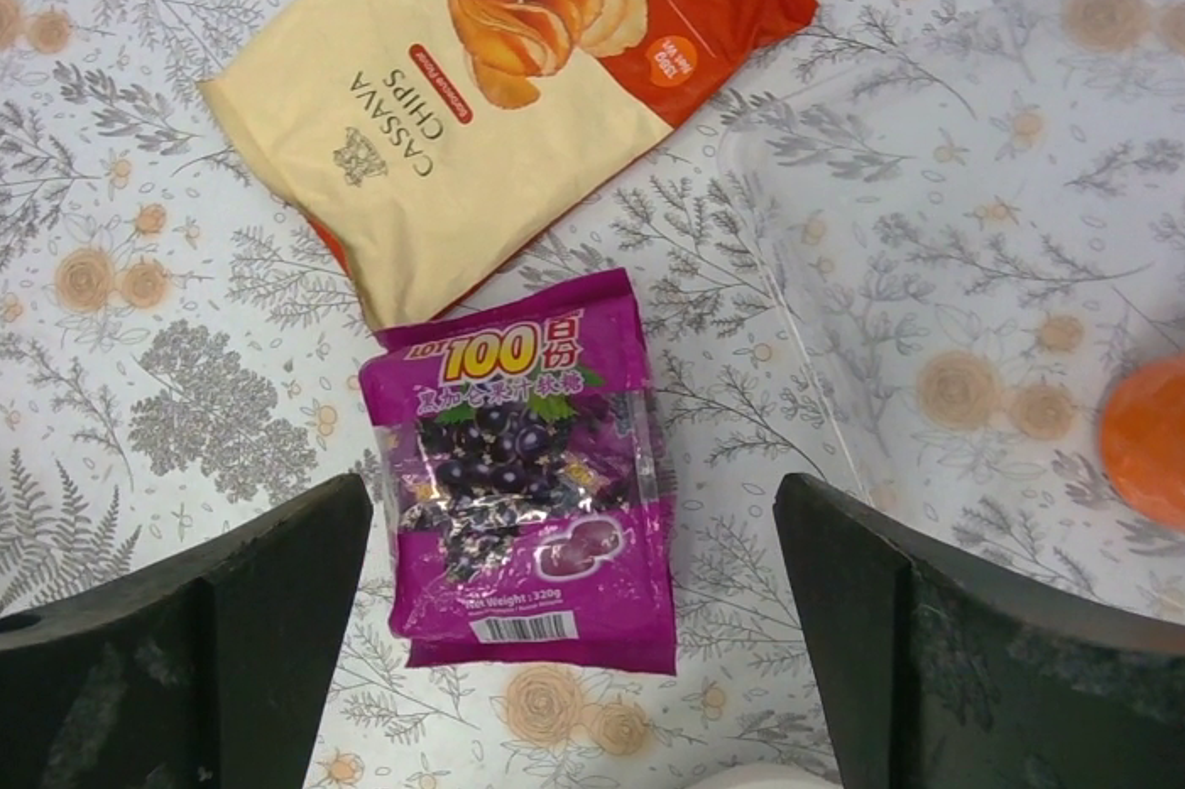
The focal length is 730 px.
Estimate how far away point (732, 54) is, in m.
0.365
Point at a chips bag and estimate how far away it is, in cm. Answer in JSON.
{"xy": [431, 110], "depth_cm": 38.9}
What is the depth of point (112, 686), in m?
0.069
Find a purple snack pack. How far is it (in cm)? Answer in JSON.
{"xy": [506, 389], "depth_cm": 31.9}
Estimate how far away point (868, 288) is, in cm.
37.1
